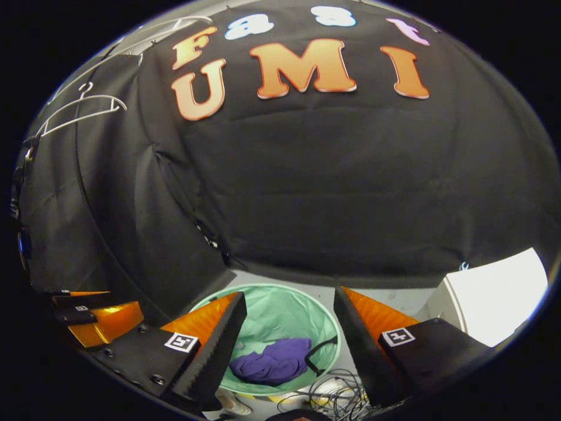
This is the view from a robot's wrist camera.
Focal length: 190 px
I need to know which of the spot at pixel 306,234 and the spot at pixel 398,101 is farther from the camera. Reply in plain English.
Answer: The spot at pixel 306,234 lies farther out.
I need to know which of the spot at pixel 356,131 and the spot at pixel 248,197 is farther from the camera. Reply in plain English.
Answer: The spot at pixel 248,197 lies farther out.
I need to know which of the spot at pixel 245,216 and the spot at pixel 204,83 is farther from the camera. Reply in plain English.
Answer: The spot at pixel 245,216 lies farther out.
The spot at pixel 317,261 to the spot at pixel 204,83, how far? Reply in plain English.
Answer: Looks like 117.2 centimetres.
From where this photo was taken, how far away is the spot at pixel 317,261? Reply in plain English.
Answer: 102.5 centimetres from the camera.
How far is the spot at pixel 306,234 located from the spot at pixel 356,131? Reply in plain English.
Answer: That's roughly 57.4 centimetres.
